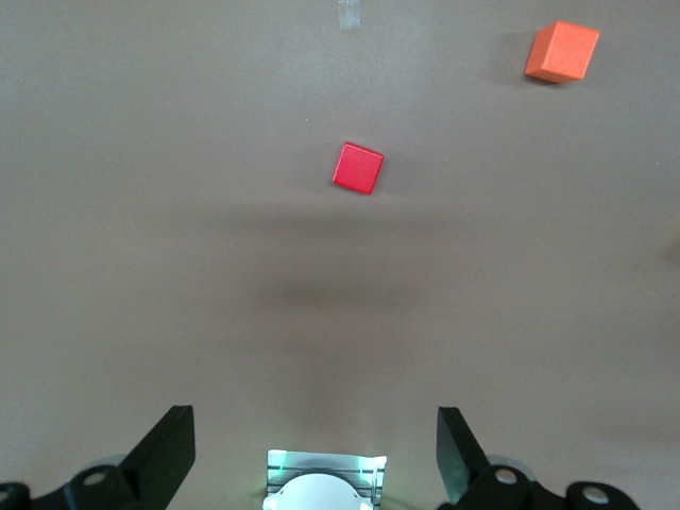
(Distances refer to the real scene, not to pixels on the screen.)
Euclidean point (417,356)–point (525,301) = 17.6 centimetres
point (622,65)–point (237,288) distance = 56.8 centimetres
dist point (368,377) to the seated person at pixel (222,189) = Not in frame
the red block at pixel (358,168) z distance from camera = 50.6 centimetres
